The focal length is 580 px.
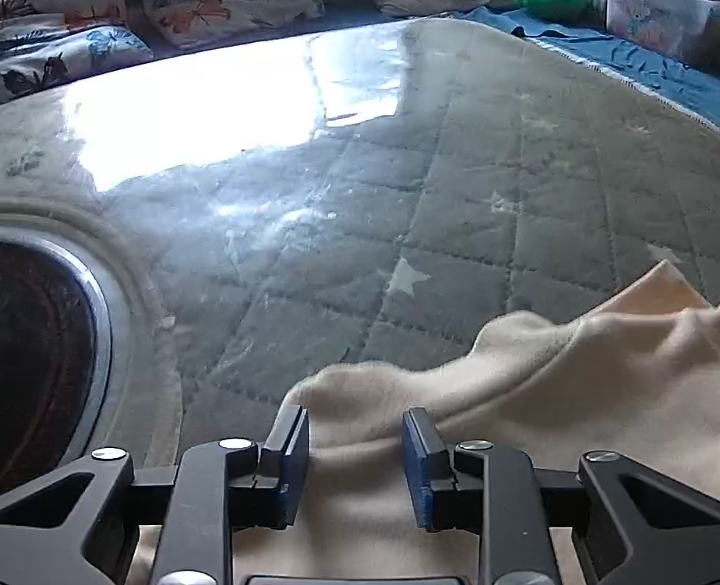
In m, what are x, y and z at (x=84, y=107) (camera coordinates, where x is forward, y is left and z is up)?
(0.425, 0.228, 0.152)

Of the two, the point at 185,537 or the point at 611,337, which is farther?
the point at 611,337

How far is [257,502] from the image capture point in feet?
0.346

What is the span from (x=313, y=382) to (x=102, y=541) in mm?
117

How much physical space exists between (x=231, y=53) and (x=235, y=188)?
0.268 metres

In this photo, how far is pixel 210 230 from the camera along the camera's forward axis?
0.289 meters

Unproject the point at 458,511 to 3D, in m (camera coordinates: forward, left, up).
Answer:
(0.106, -0.019, -0.043)

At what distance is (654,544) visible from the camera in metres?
0.068

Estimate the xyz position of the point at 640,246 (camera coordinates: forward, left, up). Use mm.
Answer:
(289, -152, 24)

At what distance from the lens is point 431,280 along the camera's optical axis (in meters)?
0.262

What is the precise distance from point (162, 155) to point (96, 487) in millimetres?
305

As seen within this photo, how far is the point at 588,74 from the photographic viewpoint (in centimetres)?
51.3

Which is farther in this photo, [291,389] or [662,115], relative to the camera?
[662,115]

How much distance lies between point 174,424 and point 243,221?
13.3 cm

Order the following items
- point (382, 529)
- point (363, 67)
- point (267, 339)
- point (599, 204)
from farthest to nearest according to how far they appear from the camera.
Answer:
1. point (363, 67)
2. point (599, 204)
3. point (267, 339)
4. point (382, 529)

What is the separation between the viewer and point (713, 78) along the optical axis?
5.103 feet

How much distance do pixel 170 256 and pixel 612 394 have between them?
205mm

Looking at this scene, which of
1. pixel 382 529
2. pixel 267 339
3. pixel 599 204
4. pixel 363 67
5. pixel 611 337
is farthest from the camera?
pixel 363 67

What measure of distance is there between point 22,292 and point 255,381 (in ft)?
0.452

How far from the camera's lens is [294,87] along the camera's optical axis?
44.7cm

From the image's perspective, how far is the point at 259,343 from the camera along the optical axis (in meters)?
0.229

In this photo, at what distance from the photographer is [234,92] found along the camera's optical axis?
0.440m
